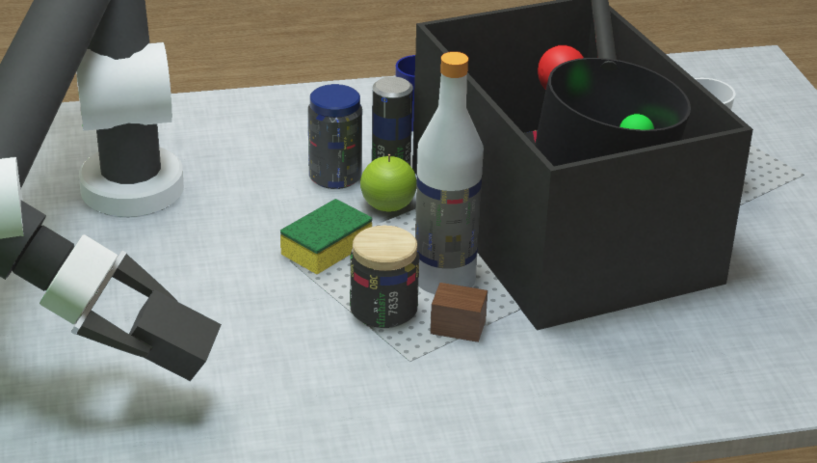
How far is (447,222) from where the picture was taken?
70.12 inches

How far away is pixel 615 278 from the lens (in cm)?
179.5

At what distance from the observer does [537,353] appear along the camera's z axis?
175.6 centimetres

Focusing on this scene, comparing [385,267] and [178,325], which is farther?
[385,267]

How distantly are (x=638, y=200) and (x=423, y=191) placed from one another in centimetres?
24.7

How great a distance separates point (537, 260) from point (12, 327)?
0.61 m

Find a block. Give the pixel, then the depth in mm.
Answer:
(175, 335), 1597 mm

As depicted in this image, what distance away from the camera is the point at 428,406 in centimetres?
167.4

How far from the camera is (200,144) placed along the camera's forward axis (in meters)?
2.12

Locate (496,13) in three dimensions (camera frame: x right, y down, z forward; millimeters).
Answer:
(115, -283, 1987)

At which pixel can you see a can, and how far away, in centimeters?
(392, 119), 199.6 centimeters

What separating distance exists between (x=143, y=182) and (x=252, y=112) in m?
0.28

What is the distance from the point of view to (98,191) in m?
1.95

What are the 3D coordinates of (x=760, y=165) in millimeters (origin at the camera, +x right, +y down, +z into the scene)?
(486, -91, 2107)

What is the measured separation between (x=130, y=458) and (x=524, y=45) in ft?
2.59

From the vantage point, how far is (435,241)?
5.904ft

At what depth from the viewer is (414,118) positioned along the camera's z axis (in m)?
2.03

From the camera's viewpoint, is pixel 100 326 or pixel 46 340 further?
pixel 46 340

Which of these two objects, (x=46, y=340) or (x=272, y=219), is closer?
(x=46, y=340)
